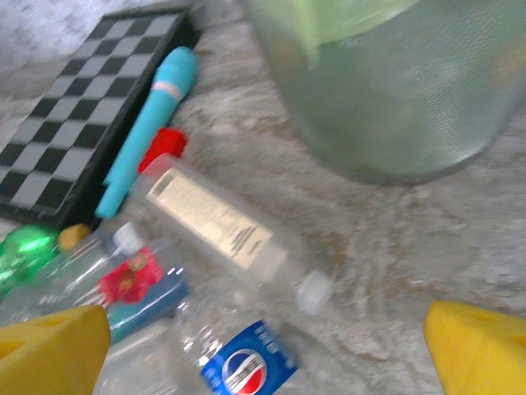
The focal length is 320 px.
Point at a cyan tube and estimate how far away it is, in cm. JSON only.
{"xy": [152, 123], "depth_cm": 38.1}
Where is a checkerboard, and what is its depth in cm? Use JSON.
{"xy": [74, 140], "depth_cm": 38.7}
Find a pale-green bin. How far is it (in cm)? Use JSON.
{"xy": [394, 107], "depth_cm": 19.4}
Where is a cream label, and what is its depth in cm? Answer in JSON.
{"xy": [218, 222], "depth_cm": 25.8}
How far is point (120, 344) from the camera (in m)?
0.239
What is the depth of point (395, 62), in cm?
16.1
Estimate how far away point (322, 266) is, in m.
0.277
